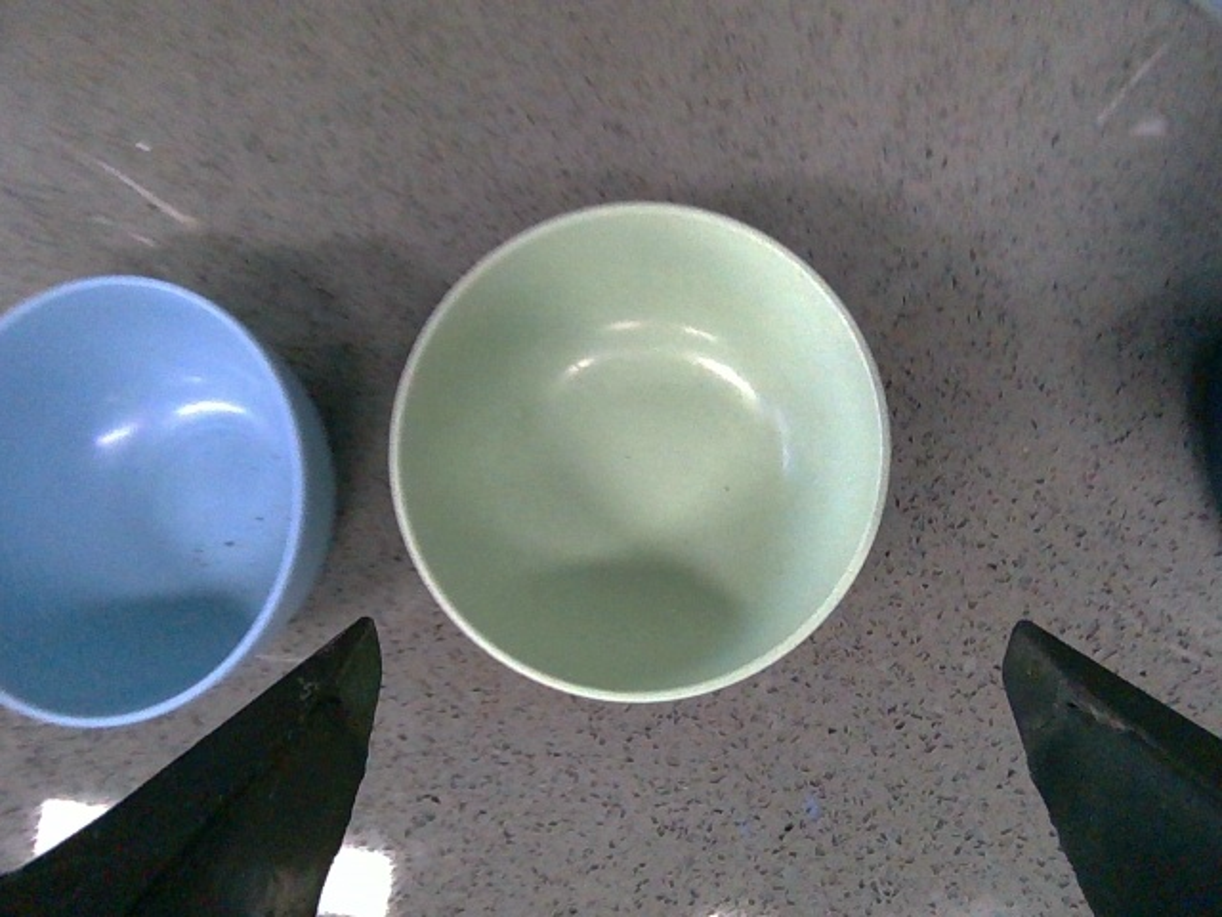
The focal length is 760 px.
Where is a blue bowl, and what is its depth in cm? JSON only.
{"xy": [167, 486], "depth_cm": 27.2}
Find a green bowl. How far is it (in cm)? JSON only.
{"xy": [642, 447], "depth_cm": 25.2}
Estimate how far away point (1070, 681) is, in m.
0.086
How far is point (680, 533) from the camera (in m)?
0.250
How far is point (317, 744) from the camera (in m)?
0.082
